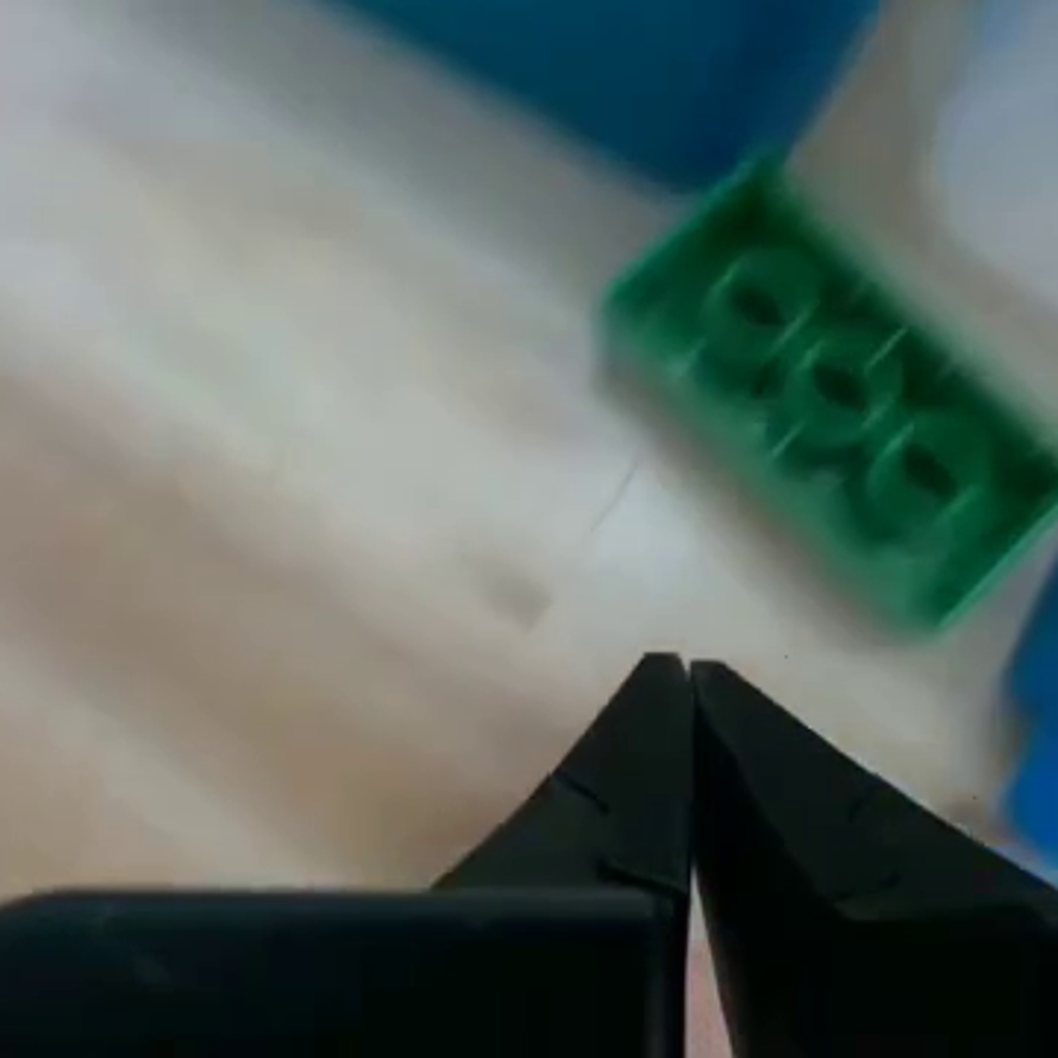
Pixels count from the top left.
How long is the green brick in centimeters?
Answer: 6.3
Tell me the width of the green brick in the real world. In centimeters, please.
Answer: 3.4
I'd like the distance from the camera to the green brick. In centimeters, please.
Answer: 13.2
